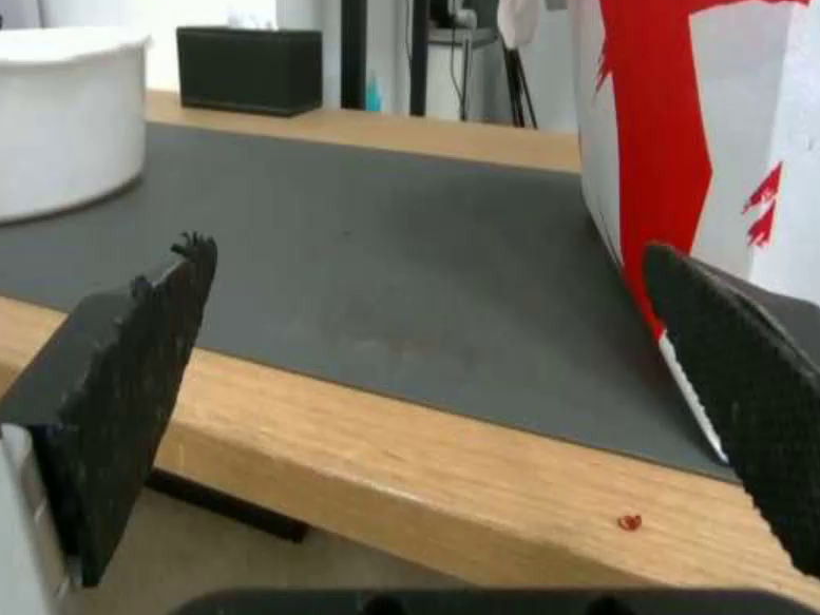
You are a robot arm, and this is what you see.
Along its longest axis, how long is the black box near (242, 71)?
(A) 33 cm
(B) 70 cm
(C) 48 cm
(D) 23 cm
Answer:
D
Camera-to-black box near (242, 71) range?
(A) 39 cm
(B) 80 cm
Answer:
B
